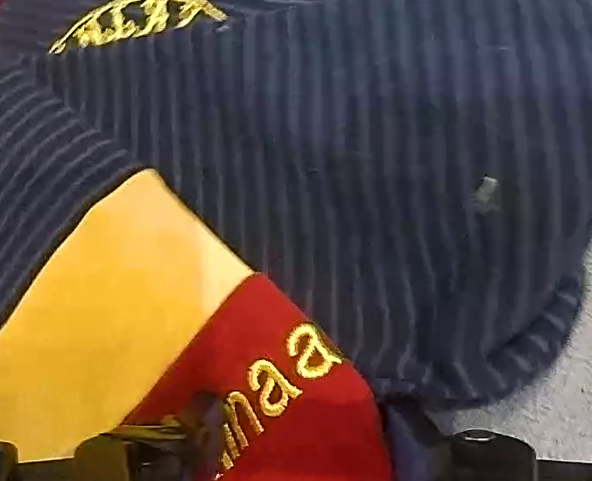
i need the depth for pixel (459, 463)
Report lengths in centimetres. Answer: Roughly 9.0 centimetres.
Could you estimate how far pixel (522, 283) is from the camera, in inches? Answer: Roughly 5.7 inches.
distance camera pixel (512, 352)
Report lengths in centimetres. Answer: Roughly 14.9 centimetres.
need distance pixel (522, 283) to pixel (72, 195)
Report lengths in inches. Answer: Roughly 4.4 inches.
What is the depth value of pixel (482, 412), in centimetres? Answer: Roughly 15.8 centimetres.
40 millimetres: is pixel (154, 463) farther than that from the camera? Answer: Yep.
